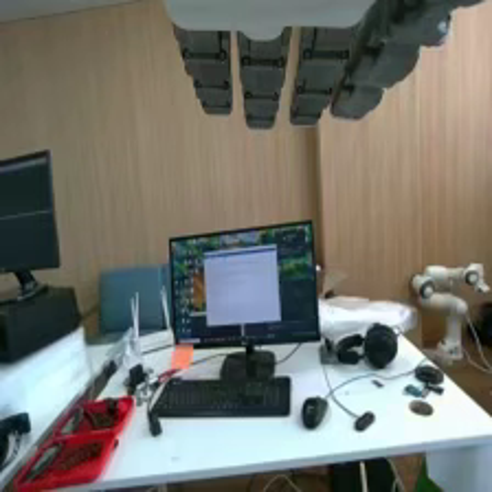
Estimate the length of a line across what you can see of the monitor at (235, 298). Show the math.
Physical size ≈ 53.2 cm
Edges: (171, 303), (314, 294)
Size in the image = √((314 - 171)² + (303 - 294)²) = 143 px
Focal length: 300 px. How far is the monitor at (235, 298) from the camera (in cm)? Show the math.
Distance from the camera = focal length · physical size / size in the image = 300 · 53.2 / 143 = 111.6 cm
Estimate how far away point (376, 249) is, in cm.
254.8
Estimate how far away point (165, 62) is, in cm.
267.5
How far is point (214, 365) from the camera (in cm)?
117.9
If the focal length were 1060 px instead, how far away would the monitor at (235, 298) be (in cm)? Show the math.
Distance from the camera = focal length · physical size / size in the image = 1060 · 53.2 / 143 = 394.3 cm
